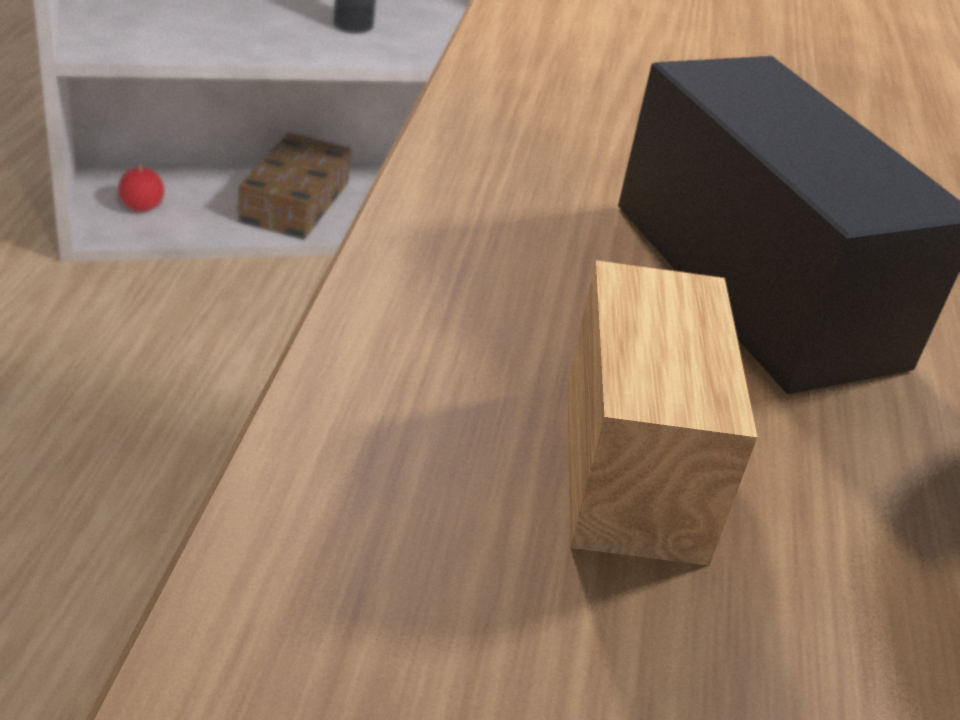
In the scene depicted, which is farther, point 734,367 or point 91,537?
point 91,537

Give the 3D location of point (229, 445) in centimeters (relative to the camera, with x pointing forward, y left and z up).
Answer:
(128.6, 27.4, -9.3)

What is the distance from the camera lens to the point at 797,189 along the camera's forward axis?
0.266m

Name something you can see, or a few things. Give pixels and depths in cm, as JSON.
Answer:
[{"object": "box", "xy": [792, 219], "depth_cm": 26.8}]

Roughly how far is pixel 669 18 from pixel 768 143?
0.198 meters

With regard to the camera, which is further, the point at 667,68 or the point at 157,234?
the point at 157,234

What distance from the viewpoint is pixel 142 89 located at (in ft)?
5.336

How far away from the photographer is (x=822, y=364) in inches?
10.92

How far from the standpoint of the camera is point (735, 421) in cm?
21.5

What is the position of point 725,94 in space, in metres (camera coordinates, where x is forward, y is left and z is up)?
(0.301, -0.063, 0.068)

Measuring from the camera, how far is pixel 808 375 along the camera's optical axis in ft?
0.912

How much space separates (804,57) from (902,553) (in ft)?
0.855

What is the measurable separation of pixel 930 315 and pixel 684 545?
0.098 m

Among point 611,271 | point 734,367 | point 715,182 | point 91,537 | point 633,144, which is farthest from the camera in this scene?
point 91,537

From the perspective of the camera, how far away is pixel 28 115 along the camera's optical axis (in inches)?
70.50

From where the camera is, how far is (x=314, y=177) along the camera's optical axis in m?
1.612

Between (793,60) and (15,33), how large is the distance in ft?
6.087

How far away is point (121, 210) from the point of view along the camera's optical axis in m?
1.592
